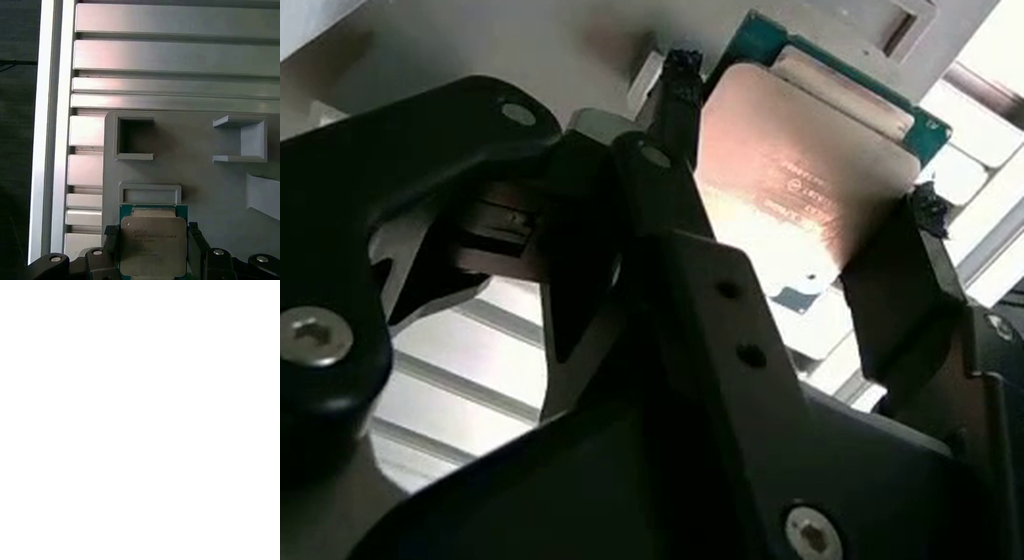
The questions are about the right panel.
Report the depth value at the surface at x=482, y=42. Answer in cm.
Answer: 21.4
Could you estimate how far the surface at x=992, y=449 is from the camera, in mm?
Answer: 85
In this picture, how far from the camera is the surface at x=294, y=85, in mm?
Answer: 228
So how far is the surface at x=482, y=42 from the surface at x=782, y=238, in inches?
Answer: 4.5
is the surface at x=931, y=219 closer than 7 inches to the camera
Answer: Yes.
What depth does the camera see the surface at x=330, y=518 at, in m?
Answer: 0.066
